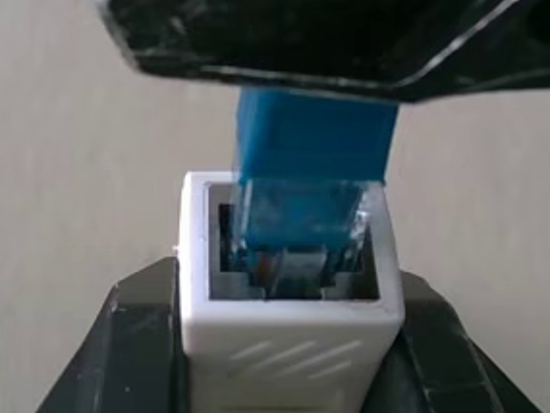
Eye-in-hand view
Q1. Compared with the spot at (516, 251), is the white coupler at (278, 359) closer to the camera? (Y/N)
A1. Y.

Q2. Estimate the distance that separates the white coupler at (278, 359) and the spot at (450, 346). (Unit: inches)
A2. That's roughly 0.7 inches.

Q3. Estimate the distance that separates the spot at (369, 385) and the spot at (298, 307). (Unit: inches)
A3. approx 0.6 inches

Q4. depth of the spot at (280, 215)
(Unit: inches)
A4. 2.8 inches.

